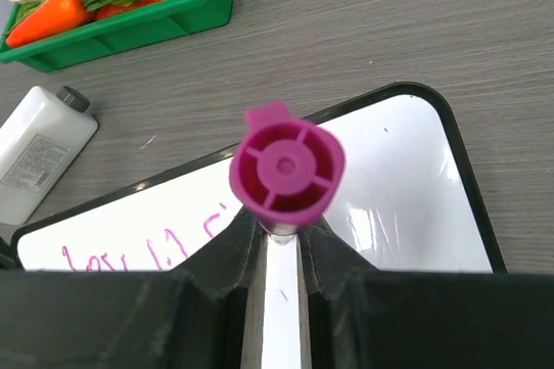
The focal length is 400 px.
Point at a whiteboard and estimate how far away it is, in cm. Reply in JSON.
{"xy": [407, 205], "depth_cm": 18.2}
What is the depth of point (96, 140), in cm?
48.6
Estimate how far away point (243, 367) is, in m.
0.07
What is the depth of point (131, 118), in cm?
47.1
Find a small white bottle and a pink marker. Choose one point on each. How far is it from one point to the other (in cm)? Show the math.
Small white bottle: at (48, 128), depth: about 44.6 cm
Pink marker: at (286, 169), depth: about 5.9 cm
Offset across the image: about 27.3 cm
Depth offset = 44.6 - 5.9 = 38.7 cm
Total distance = sqrt(offset across the image^2 + depth offset^2) = sqrt(27.3^2 + 38.7^2) = 47.4 cm
